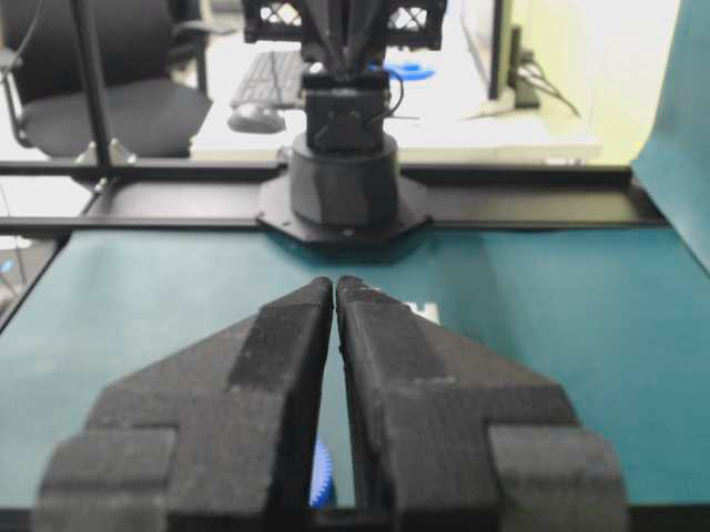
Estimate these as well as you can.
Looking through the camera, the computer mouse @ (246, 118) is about 41.1 inches away.
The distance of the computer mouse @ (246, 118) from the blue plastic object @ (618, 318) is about 25.7 inches.
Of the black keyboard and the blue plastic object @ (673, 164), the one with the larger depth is the black keyboard.
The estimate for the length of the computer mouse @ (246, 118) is 3.0 inches.
